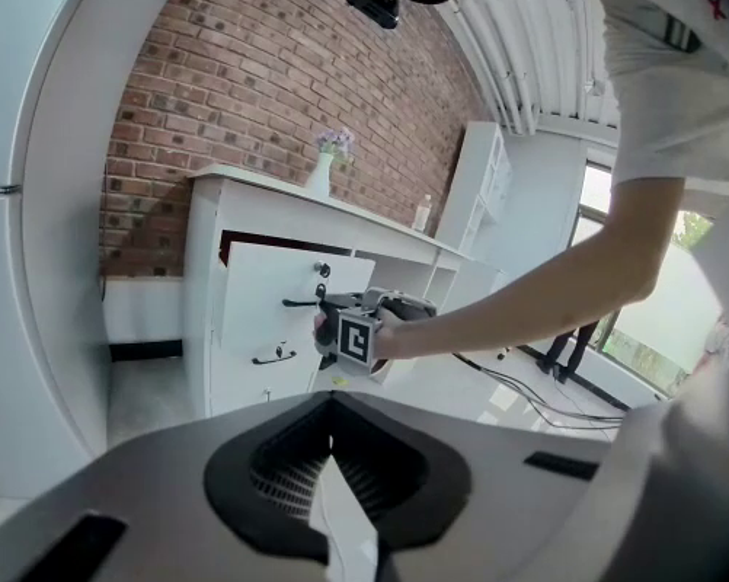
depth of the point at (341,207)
0.366 meters.
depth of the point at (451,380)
1.362 meters.
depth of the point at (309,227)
0.406 meters.
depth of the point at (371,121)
0.997 meters.
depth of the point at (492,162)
1.621 meters.
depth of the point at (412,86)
1.076 meters.
